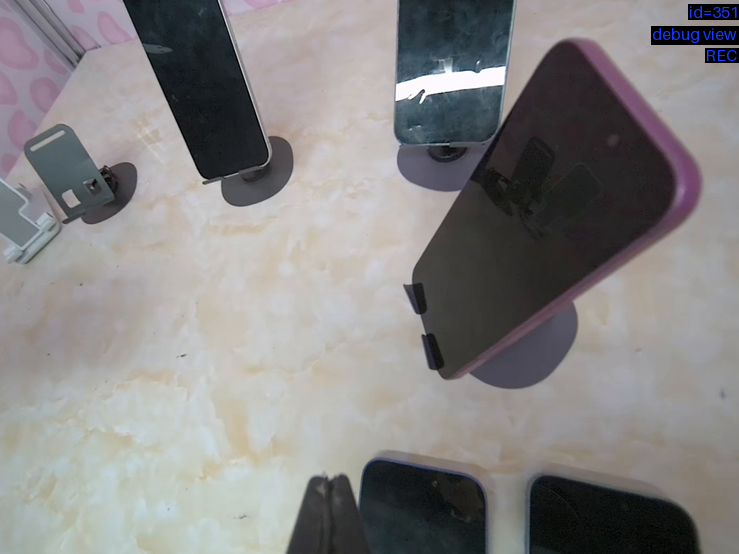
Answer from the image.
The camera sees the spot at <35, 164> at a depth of 0.342 m.
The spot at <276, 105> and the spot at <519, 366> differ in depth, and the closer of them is the spot at <519, 366>.
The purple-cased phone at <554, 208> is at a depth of 0.135 m.
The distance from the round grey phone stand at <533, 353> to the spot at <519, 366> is 0.012 m.
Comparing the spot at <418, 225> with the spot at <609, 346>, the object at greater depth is the spot at <418, 225>.
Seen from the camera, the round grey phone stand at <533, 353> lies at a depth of 0.242 m.
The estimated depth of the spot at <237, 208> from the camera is 0.351 m.
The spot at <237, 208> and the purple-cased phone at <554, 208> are 0.296 m apart.
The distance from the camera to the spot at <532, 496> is 0.201 m.
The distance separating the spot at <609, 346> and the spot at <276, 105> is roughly 0.379 m.
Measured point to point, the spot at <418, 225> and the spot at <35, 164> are 0.399 m apart.
